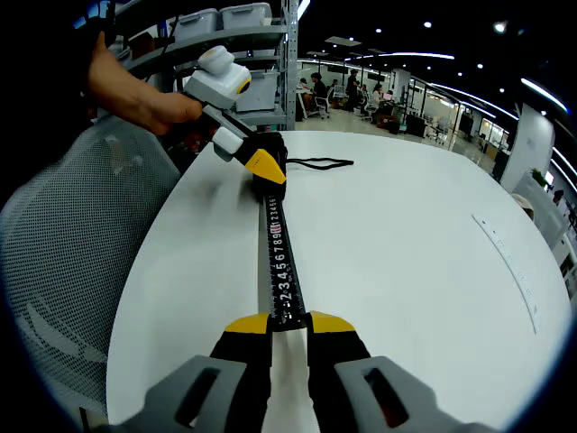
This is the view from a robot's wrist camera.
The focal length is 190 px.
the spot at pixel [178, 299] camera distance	15.1 cm
